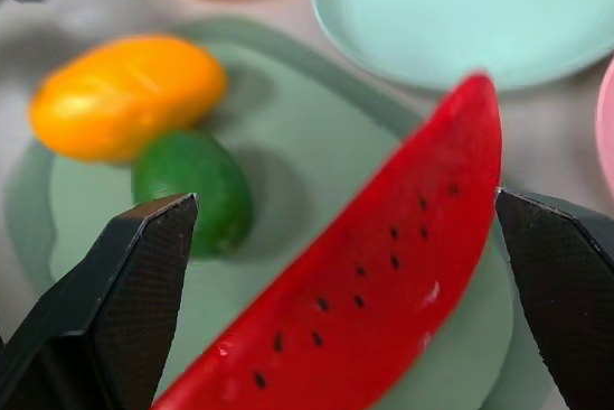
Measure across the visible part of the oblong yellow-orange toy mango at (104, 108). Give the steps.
Physical size ~ 10.1 cm
Endpoints: (43, 144), (204, 50)
Apparent size = sqrt((204 - 43)**2 + (144 - 50)**2) = 186 px
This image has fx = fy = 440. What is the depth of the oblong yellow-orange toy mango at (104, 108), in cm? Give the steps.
Depth = focal length * physical size / apparent size = 440 * 10.1 / 186 = 23.9 cm
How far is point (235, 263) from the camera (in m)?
0.220
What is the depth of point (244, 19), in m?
0.305
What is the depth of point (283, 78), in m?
0.270
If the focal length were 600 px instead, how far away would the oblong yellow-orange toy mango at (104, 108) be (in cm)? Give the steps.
Depth = focal length * physical size / apparent size = 600 * 10.1 / 186 = 32.6 cm
